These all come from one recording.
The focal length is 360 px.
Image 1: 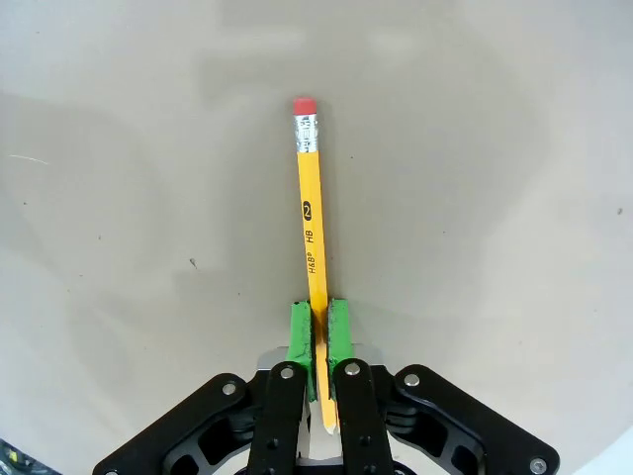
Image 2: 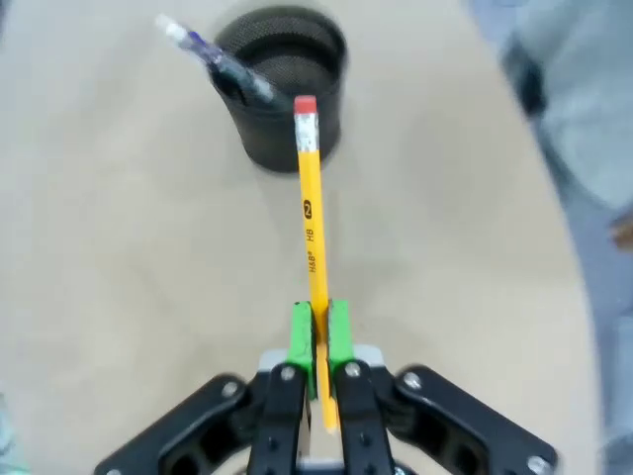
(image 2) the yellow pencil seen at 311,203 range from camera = 11.8 centimeters
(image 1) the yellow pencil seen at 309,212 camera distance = 12.2 centimeters
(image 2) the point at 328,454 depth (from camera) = 23.9 centimeters
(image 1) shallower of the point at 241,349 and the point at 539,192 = The point at 539,192
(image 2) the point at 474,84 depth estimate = 28.5 centimeters
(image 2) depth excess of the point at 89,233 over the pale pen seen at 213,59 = 10.2 centimeters
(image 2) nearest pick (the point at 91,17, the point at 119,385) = The point at 119,385
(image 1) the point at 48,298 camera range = 14.9 centimeters
